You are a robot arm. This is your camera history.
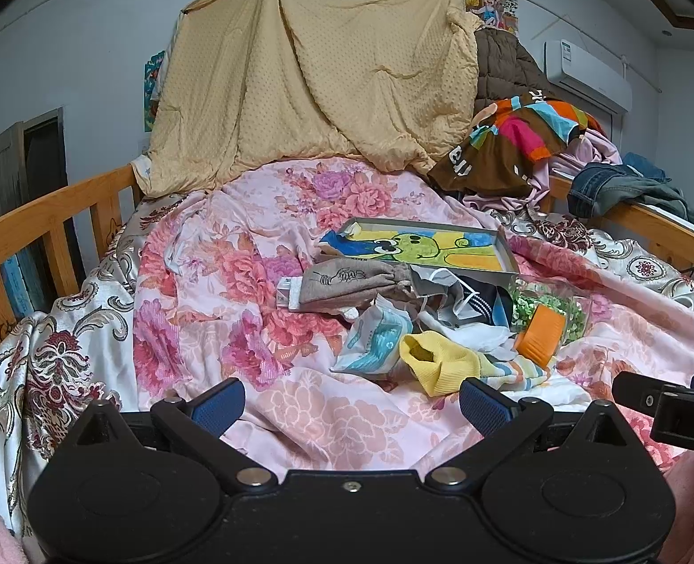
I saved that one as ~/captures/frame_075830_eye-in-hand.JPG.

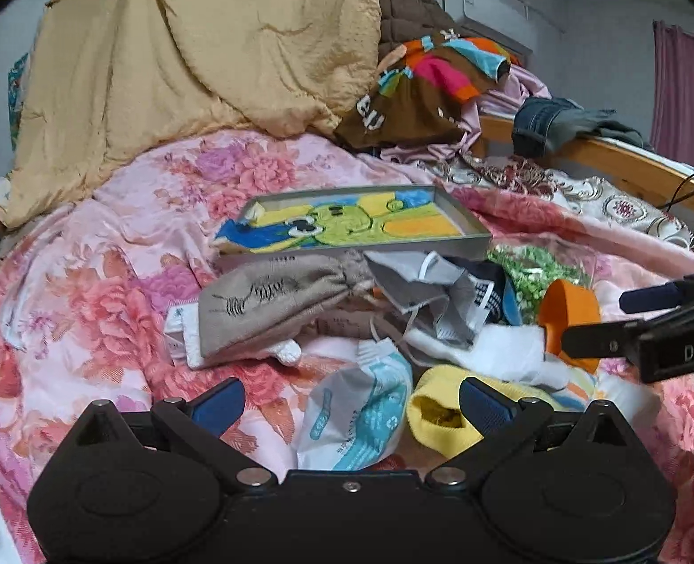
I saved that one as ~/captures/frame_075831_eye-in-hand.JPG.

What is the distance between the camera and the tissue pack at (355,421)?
0.156 m.
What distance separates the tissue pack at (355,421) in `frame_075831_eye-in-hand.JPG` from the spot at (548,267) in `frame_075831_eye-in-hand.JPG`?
0.296 m.
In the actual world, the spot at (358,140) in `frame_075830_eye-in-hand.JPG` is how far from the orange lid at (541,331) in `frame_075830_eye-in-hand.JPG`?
0.879 m.
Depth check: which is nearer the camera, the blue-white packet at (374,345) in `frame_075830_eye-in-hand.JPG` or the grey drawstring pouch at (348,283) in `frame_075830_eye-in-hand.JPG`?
The blue-white packet.
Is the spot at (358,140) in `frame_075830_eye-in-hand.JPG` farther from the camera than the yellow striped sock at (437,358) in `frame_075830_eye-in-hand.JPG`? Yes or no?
Yes.
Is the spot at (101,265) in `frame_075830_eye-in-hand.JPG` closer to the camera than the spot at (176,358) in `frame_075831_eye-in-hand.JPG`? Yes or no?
No.
